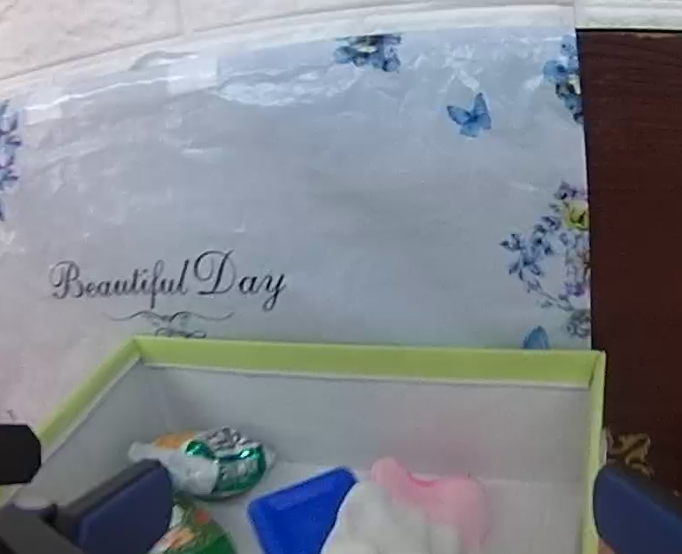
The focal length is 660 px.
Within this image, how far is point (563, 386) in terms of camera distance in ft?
1.021

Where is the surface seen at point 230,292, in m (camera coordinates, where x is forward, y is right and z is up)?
(0.362, -0.061, -0.008)

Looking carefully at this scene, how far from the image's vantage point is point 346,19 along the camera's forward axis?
1.008 ft

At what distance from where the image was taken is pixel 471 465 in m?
0.355

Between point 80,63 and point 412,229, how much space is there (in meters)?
0.226

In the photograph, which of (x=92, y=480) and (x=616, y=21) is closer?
(x=616, y=21)

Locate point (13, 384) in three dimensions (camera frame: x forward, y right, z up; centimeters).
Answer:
(47.4, -26.1, -8.2)

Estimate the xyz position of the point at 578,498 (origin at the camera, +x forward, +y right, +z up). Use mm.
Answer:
(327, 128, -120)

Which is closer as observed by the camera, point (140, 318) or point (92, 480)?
point (92, 480)

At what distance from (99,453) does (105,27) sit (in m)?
0.247

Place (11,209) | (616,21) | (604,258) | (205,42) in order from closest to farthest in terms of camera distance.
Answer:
1. (616,21)
2. (604,258)
3. (205,42)
4. (11,209)

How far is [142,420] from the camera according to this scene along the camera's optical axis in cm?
39.6

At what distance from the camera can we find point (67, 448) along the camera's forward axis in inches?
13.20

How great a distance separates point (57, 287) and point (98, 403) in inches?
3.66

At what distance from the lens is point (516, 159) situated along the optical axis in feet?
0.939

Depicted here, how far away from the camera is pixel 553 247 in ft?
0.975

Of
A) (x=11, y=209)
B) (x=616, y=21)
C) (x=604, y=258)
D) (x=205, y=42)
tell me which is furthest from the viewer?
(x=11, y=209)

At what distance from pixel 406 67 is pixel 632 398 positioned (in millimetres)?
200

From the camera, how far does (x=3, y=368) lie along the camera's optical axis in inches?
18.39

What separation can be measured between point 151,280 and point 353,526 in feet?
0.668

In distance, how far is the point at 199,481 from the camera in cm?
34.7

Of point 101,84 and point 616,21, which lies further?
point 101,84

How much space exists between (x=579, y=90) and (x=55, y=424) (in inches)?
12.23
